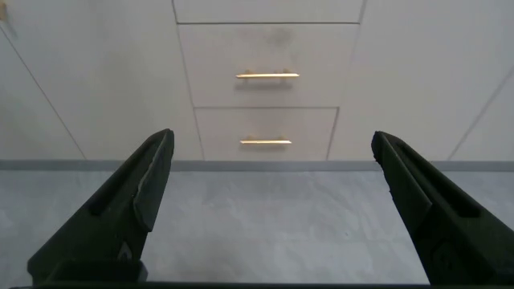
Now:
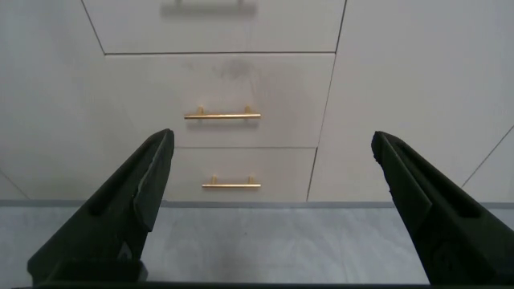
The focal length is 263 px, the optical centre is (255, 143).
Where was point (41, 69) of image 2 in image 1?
[124, 37]
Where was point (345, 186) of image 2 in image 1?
[360, 146]
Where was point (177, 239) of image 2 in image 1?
[216, 191]
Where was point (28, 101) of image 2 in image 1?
[107, 66]
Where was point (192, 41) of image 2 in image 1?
[249, 13]
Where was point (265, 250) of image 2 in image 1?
[293, 198]
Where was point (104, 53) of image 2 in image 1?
[177, 22]
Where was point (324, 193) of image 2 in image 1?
[341, 152]
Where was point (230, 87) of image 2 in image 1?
[274, 52]
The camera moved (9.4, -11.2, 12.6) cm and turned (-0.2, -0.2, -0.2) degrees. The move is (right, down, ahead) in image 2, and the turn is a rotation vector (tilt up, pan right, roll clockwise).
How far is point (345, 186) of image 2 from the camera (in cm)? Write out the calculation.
In image 1: (360, 146)
Lens distortion: small
With the camera's turn undone = (360, 146) rotated by (0.2, 0.2, 0.2) degrees = (361, 145)
Parallax in y = 145 − 186 = -41 px
Pixels from centre = 145 − 143 = 2 px
Depth = (focal length × move down − pixels from centre × move ahead) ÷ parallax = (263 × (-11.2) − 2 × 12.6) ÷ (-41) = (-2945.6 − 25.2) ÷ (-41) = -2970.8 ÷ (-41) = 72.5 cm
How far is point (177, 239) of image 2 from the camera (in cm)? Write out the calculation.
In image 1: (216, 191)
Lens distortion: small
With the camera's turn undone = (216, 191) rotated by (0.2, 0.2, 0.2) degrees = (217, 190)
Parallax in y = 190 − 239 = -49 px
Pixels from centre = 190 − 143 = 47 px
Depth = (focal length × move down − pixels from centre × move ahead) ÷ parallax = (263 × (-11.2) − 47 × 12.6) ÷ (-49) = (-2945.6 − 592.2) ÷ (-49) = -3537.8 ÷ (-49) = 72.2 cm
